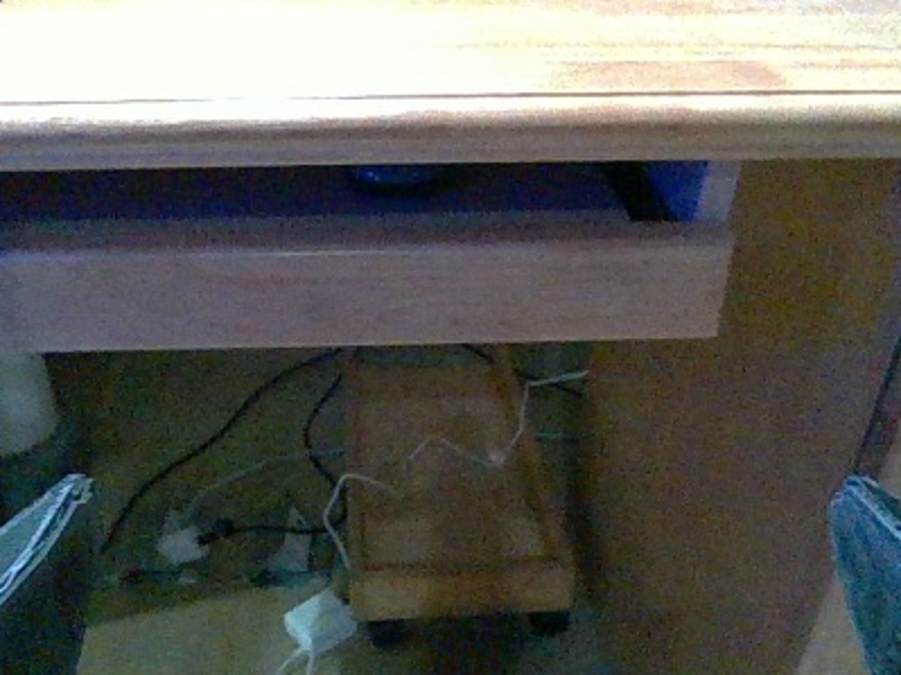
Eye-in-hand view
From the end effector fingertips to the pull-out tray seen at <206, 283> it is 276 mm.
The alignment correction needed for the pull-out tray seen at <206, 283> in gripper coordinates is 81 mm left and 102 mm down.
